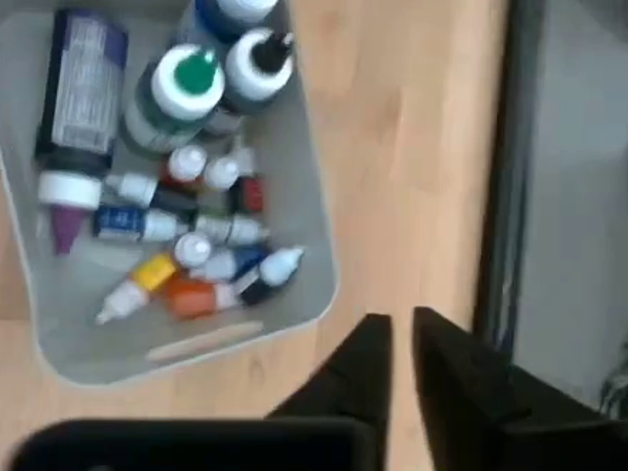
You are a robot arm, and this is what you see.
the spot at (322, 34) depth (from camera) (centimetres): 33.9
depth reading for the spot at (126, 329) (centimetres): 26.7
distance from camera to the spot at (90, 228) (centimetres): 26.1
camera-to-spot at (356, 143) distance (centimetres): 35.0
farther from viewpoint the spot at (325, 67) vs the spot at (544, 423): spot at (325, 67)
